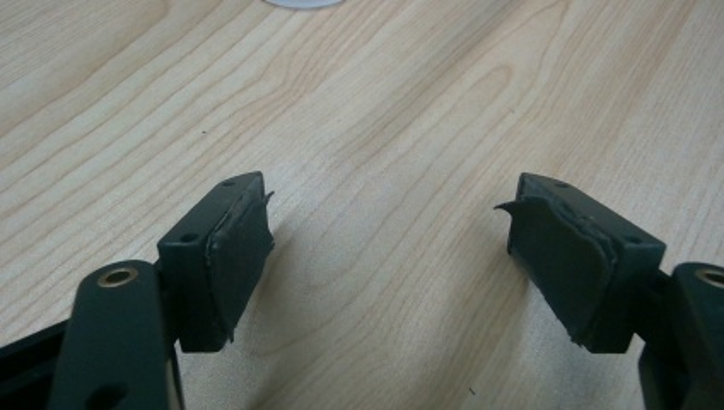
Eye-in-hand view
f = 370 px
(1) Is the spot at (226, 199) more distant from the camera than 20 cm?
(A) No
(B) Yes
Solution: A
(2) Hey, which is nearer the camera, the spot at (521, 48) or the spot at (419, 152)?
(A) the spot at (521, 48)
(B) the spot at (419, 152)
Solution: B
(3) Answer this for the image: the spot at (48, 53) closer to the camera than the spot at (279, 183)?
(A) No
(B) Yes
Solution: A
